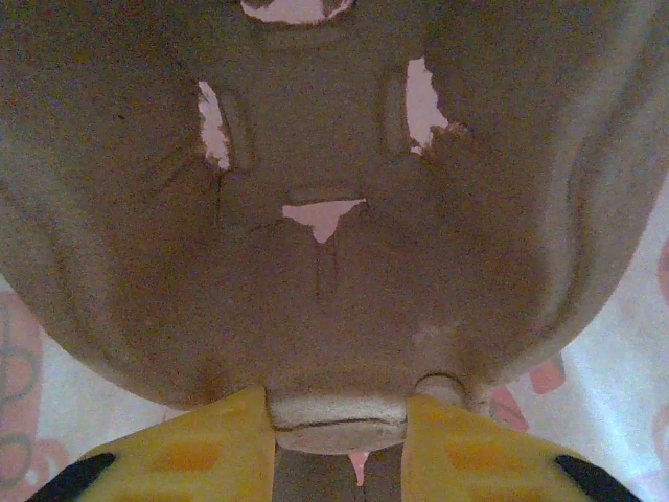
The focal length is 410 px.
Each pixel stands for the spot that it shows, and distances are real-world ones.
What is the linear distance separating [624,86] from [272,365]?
3.36 inches

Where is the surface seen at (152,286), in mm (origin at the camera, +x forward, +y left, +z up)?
(103, 46, -8)

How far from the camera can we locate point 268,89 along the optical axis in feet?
0.45

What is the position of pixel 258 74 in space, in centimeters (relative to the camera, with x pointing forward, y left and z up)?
(13.7, 2.5, 6.0)

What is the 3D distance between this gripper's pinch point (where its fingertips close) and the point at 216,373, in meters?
0.03

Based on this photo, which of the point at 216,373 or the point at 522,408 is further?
the point at 522,408

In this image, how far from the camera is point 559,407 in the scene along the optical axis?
21.8cm

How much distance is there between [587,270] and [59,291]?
103 millimetres

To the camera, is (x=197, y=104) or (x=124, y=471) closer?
(x=124, y=471)

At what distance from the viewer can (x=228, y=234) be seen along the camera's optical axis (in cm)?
14.7

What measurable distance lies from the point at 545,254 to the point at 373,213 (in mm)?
73

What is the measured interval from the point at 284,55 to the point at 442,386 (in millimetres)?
112

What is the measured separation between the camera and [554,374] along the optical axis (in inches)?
8.30

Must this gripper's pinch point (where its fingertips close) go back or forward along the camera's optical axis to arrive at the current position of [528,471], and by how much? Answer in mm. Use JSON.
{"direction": "back", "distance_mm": 33}

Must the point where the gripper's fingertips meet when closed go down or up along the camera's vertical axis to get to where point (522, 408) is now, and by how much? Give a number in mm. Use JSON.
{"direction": "down", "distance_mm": 46}

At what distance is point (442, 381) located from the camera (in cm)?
9.1

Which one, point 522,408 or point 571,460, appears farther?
point 522,408

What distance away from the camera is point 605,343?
0.20 meters

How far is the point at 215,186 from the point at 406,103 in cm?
7.2

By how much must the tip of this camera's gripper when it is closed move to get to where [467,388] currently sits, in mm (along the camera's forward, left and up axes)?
(1, -30, 5)

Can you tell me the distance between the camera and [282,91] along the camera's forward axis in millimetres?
139

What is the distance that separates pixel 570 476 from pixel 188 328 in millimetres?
84

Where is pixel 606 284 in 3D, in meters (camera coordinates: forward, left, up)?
(0.082, -0.055, -0.006)

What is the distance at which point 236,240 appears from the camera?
14.5 cm

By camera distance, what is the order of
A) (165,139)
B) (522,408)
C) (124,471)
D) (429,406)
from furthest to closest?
(522,408) > (165,139) > (429,406) > (124,471)

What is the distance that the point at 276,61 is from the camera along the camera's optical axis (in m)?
0.14

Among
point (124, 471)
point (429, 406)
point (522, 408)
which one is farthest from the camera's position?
point (522, 408)
